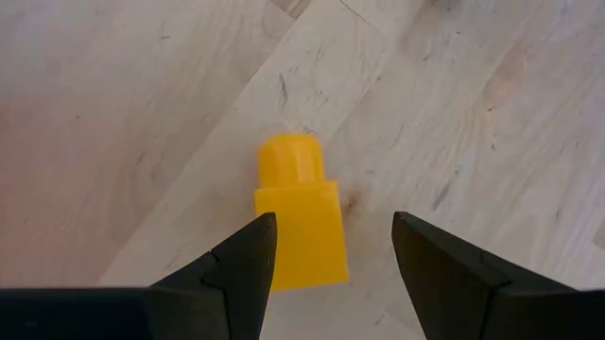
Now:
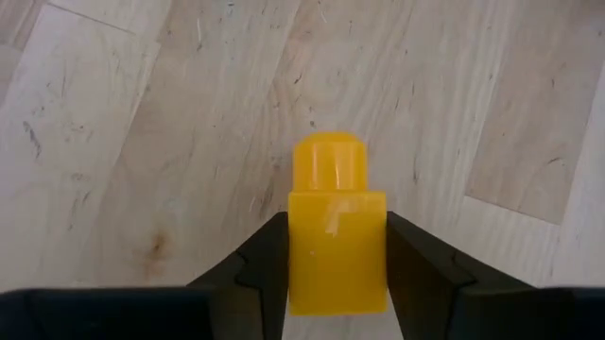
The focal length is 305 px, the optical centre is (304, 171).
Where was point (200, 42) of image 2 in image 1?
[427, 55]
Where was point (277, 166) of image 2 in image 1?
[457, 171]
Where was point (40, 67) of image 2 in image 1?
[304, 36]
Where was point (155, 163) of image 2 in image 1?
[368, 139]
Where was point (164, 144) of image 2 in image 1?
[378, 125]
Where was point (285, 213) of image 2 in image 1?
on the gripper
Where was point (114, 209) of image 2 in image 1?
[328, 164]
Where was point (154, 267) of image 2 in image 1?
[344, 219]
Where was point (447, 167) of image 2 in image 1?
[585, 215]
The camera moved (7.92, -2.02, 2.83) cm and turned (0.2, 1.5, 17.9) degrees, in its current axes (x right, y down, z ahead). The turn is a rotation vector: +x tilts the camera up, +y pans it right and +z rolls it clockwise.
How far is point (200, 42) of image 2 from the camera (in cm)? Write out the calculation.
In image 1: (427, 55)
Lens distortion: small
Without the rotation = (427, 55) rotated by (-0.2, -1.5, -17.9) degrees = (377, 27)
Parallax in x = 377 - 200 = 177 px
Pixels from centre = 377 - 304 = 73 px
Depth = (focal length · move right - pixels from centre · move ahead) / parallax = (305 · 7.92 - 73 · 2.83) / 177 = (2415.6 - 206.59) / 177 = 2209.01 / 177 = 12.5 cm
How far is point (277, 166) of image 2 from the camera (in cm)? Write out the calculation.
In image 1: (457, 171)
Lens distortion: small
Without the rotation = (457, 171) rotated by (-0.2, -1.5, -17.9) degrees = (440, 127)
Parallax in x = 440 - 277 = 163 px
Pixels from centre = 440 - 304 = 136 px
Depth = (focal length · move right - pixels from centre · move ahead) / parallax = (305 · 7.92 - 136 · 2.83) / 163 = (2415.6 - 384.88) / 163 = 2030.72 / 163 = 12.5 cm
